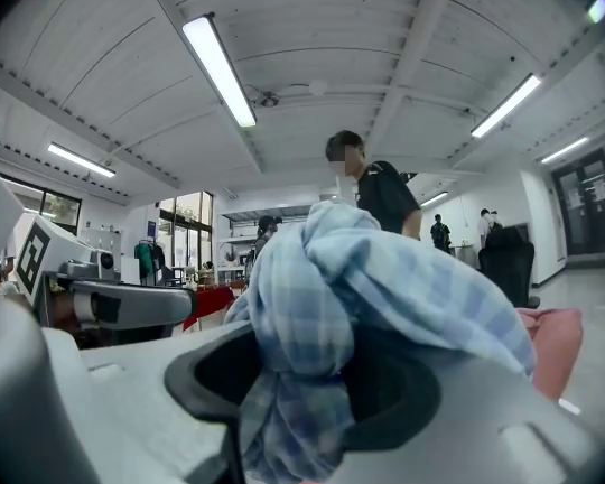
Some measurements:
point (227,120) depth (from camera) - 1.70 m.
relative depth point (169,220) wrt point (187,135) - 2.61 m.
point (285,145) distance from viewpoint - 2.59 m.
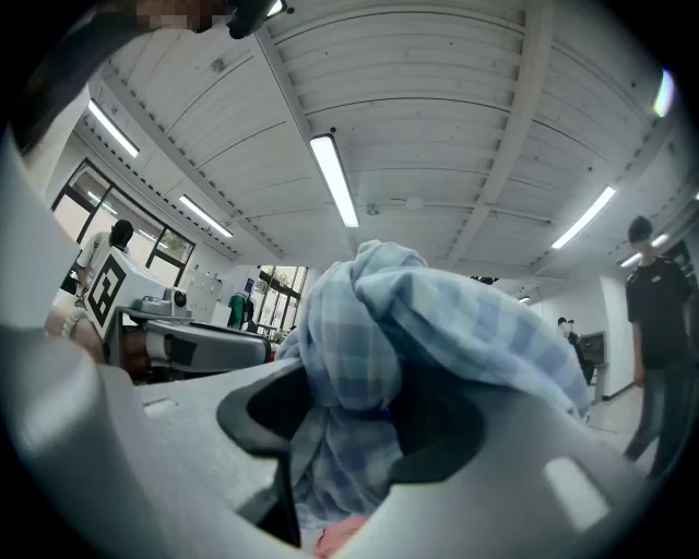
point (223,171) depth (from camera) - 1.81 m.
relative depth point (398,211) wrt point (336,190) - 0.65 m.
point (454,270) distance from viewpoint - 3.07 m.
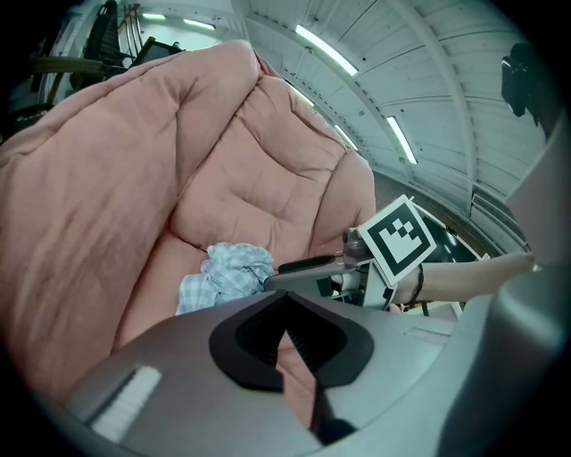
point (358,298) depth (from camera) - 0.14 m.
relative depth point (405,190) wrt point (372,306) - 3.20 m.
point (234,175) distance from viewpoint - 0.29 m.
